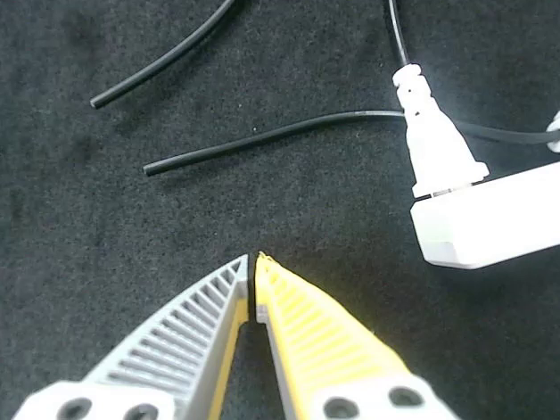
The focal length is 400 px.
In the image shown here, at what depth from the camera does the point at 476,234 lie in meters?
0.11

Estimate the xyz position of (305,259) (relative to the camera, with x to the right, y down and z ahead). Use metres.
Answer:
(0.008, 0.016, 0.136)

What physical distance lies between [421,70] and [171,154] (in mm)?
91

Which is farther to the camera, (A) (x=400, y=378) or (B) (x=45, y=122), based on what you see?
(B) (x=45, y=122)

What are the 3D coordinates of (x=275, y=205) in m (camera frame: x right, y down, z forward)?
(-0.002, -0.002, 0.137)

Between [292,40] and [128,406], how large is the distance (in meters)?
0.12

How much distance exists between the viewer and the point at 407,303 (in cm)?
13.5

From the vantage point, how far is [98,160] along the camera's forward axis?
13.8cm

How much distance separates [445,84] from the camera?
141 millimetres

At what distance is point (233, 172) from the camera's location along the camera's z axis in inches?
5.43

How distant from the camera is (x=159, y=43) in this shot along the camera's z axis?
5.54 inches

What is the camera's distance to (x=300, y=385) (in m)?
0.08

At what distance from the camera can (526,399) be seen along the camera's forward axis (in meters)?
0.13

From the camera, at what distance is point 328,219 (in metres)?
0.14

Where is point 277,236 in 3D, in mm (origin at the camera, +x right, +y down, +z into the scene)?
(-1, 9, 136)

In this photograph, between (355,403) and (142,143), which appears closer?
(355,403)

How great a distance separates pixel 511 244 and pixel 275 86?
0.286ft

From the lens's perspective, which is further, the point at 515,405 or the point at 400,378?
the point at 515,405

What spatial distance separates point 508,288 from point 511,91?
6.7cm

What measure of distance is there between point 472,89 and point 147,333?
12.8 cm

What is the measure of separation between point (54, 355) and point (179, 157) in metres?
0.08
